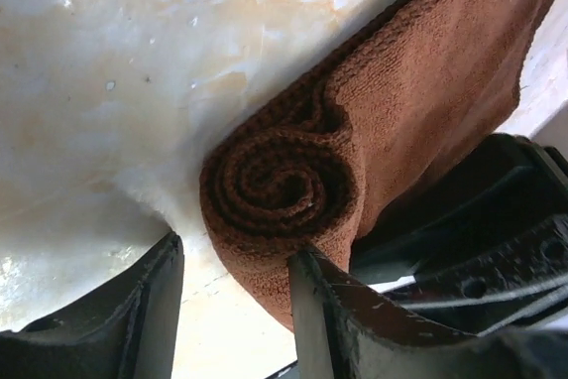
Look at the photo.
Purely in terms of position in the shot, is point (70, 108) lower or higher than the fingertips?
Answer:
higher
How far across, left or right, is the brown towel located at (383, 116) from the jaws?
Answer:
right: 56 millimeters
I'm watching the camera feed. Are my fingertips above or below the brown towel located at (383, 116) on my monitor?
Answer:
below
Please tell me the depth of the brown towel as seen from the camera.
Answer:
around 161 millimeters
